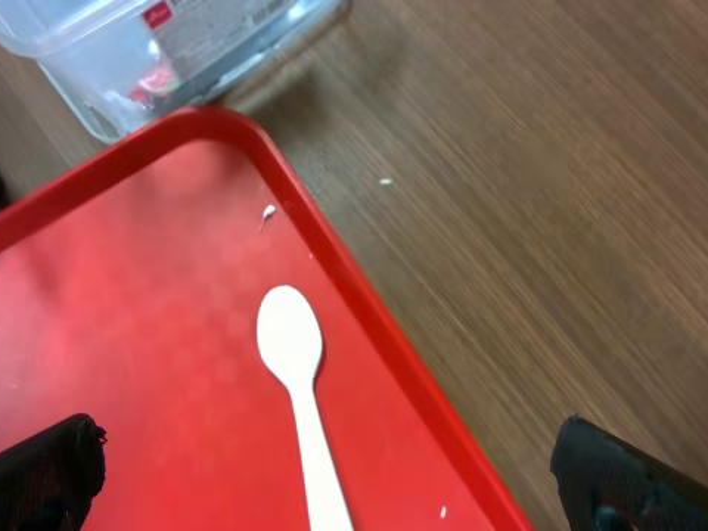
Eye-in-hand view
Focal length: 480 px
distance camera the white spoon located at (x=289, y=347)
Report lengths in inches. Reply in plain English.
Seen from the camera, the white spoon located at (x=289, y=347) lies at a depth of 10.2 inches.

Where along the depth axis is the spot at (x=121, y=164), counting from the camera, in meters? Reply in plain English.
From the viewpoint of this photo, the spot at (x=121, y=164) is 0.270 meters away.

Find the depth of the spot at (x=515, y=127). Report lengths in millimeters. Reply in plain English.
Seen from the camera, the spot at (x=515, y=127) lies at a depth of 289 millimeters.

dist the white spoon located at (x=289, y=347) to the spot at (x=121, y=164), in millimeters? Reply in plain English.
The distance separating the white spoon located at (x=289, y=347) and the spot at (x=121, y=164) is roughly 144 millimeters.

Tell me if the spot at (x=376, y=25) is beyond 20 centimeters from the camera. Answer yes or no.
yes

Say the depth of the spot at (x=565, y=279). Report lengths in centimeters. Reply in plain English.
The spot at (x=565, y=279) sits 27.3 centimeters from the camera.

